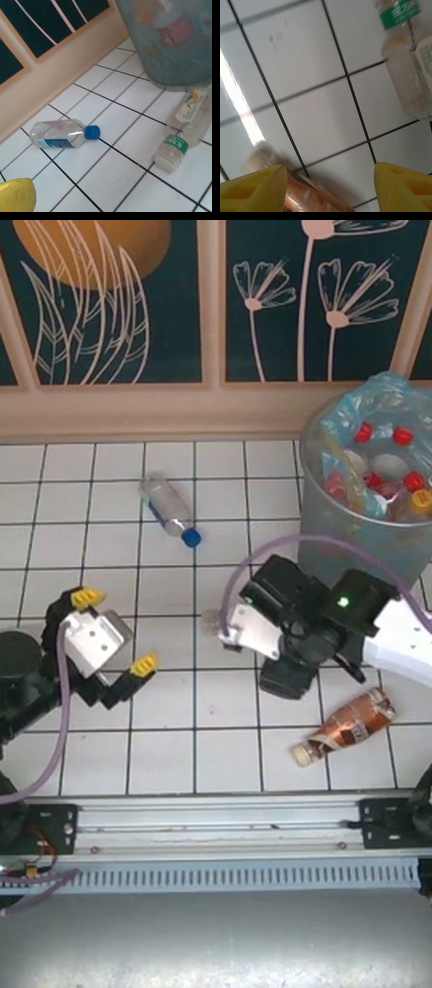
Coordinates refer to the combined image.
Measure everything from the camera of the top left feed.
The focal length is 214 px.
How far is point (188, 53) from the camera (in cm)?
41.6
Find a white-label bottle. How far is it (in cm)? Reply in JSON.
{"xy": [188, 126], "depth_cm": 34.5}
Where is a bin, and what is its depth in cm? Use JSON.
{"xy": [176, 40], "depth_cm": 39.7}
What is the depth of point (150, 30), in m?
0.405
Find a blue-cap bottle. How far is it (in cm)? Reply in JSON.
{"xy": [62, 134], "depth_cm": 44.4}
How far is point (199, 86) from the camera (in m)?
0.465
